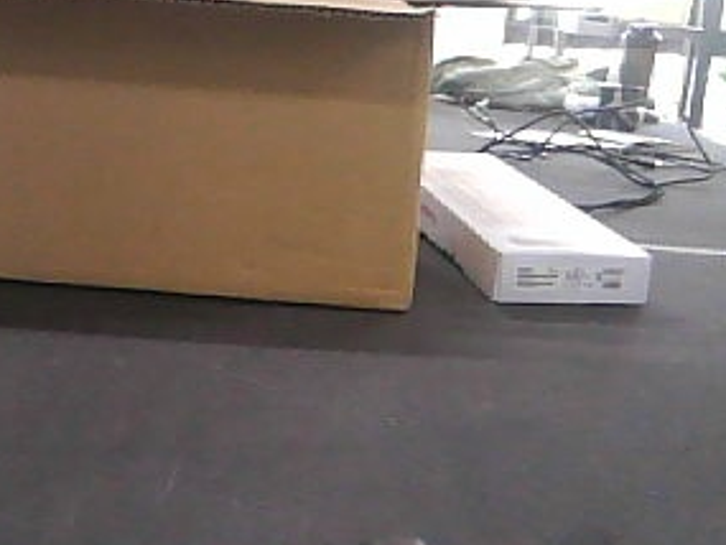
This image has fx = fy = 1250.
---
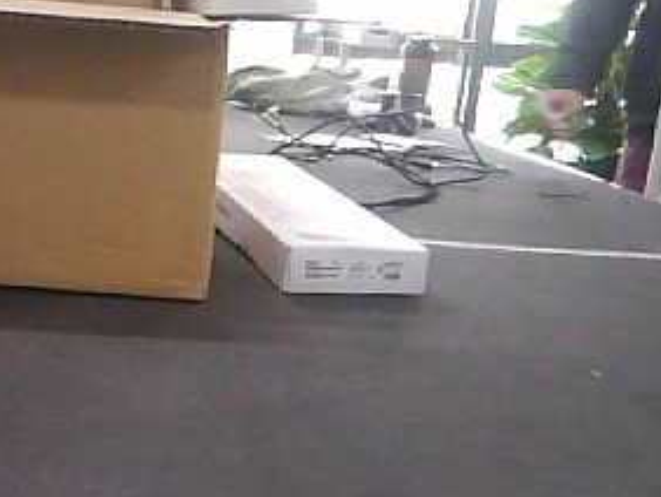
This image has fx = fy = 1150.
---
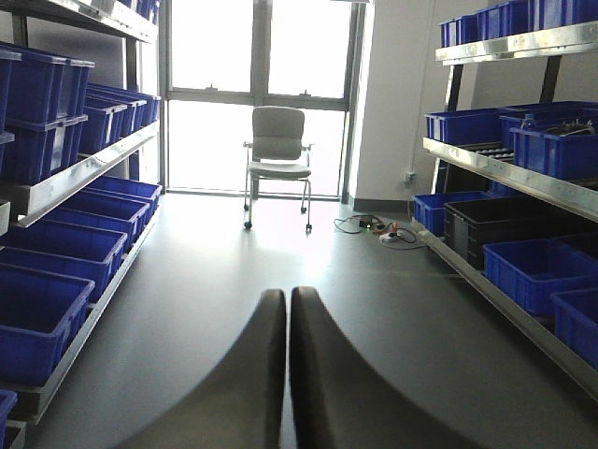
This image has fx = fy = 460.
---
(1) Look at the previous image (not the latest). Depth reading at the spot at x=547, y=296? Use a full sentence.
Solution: The depth at the spot at x=547, y=296 is 116.6 cm.
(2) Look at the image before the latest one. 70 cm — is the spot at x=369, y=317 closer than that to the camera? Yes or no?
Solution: no
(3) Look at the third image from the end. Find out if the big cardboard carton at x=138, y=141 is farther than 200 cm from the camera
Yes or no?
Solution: no
